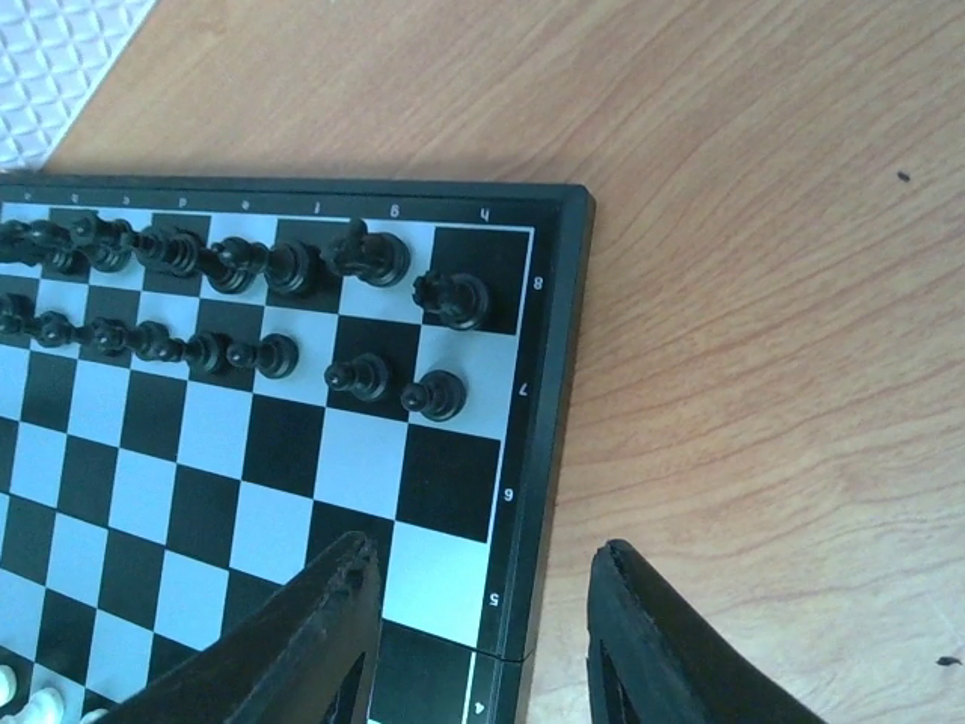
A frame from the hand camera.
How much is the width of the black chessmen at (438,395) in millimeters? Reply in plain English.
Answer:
A gripper closing on the black chessmen at (438,395) needs an opening of about 14 millimeters.
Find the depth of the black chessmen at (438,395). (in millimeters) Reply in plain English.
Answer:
From where the picture was taken, the black chessmen at (438,395) is about 175 millimeters away.
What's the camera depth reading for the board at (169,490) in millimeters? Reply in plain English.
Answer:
The camera is separated from the board at (169,490) by 222 millimeters.
